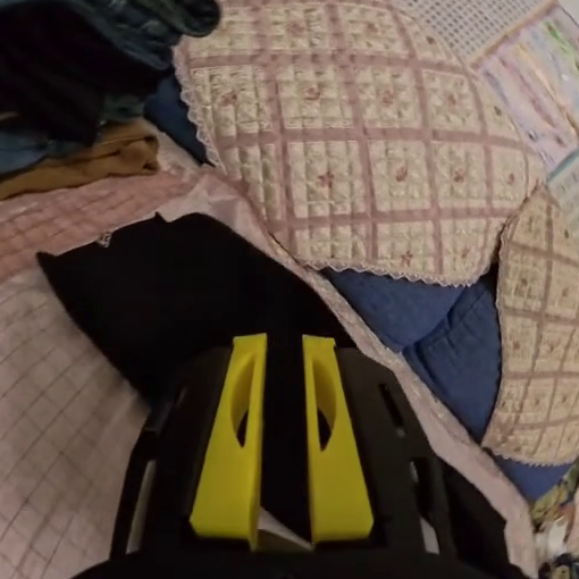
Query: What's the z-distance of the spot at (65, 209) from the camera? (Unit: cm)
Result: 44.8 centimeters
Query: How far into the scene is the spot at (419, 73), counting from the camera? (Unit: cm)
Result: 87.8 centimeters
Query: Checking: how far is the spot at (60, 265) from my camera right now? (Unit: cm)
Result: 35.3 centimeters
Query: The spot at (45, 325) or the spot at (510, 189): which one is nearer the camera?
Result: the spot at (45, 325)
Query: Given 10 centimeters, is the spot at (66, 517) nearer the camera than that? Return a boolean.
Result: false
